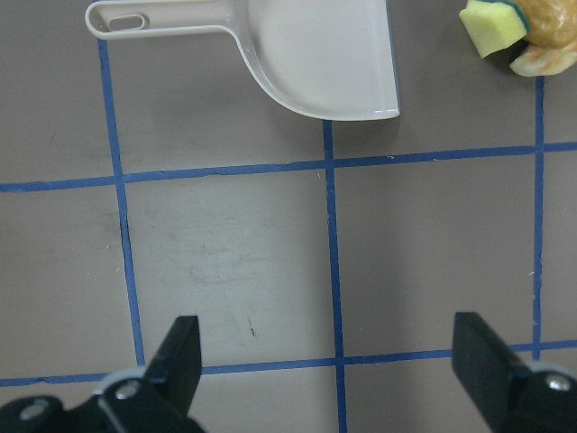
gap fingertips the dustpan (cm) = 36.2
